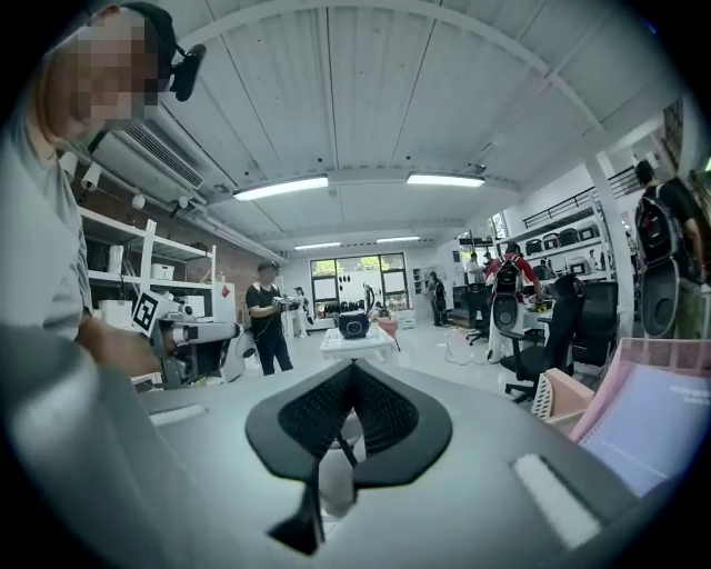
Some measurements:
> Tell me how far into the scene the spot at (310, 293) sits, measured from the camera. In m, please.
4.706 m
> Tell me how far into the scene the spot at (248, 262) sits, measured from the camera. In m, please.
3.812 m
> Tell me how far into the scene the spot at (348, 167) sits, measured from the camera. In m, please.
2.053 m
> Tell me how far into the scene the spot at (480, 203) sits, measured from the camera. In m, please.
3.067 m
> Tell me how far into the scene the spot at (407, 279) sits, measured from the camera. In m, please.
4.619 m
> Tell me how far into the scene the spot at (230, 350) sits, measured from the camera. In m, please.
2.076 m
